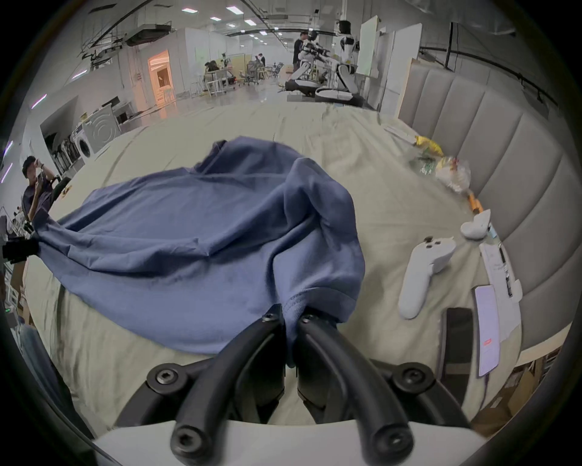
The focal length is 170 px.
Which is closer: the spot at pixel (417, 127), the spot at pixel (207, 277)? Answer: spot at pixel (207, 277)
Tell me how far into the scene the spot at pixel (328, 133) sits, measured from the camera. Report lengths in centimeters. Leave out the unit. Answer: 42.0
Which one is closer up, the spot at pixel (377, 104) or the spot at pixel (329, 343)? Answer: spot at pixel (329, 343)
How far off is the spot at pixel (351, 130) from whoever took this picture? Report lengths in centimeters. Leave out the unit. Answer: 44.7
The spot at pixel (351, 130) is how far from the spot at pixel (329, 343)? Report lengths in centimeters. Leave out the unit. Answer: 55.3
